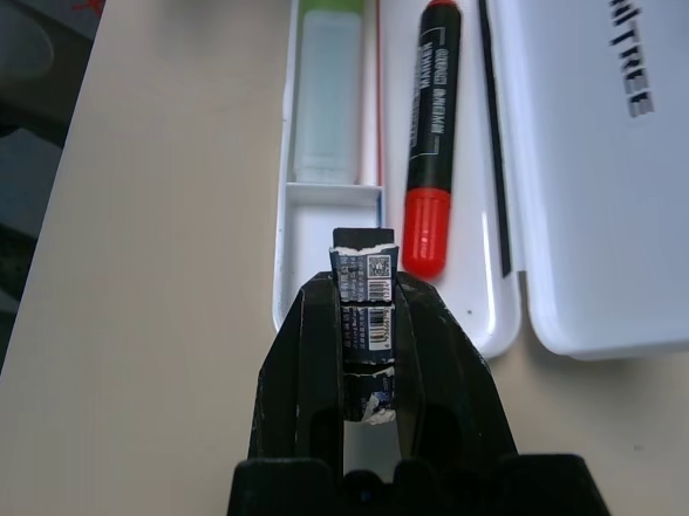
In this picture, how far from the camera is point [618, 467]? about 164mm
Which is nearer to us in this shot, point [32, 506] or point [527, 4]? point [32, 506]
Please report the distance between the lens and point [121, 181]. about 181mm
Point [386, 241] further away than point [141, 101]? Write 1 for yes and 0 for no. 0
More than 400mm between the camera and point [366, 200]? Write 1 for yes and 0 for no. 0
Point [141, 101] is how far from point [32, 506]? about 156mm
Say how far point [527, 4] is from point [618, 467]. about 184mm
